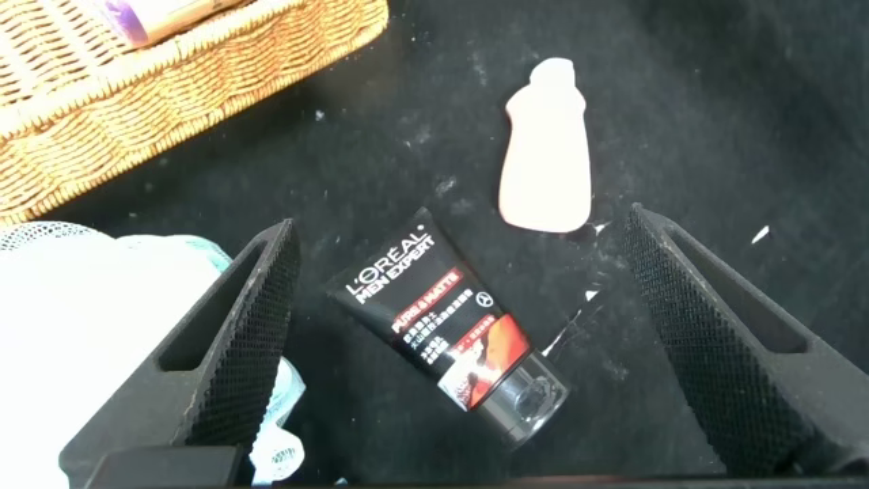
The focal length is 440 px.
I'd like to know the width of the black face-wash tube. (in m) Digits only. 0.051
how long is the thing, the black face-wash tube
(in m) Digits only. 0.122
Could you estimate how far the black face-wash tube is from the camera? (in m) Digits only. 0.230
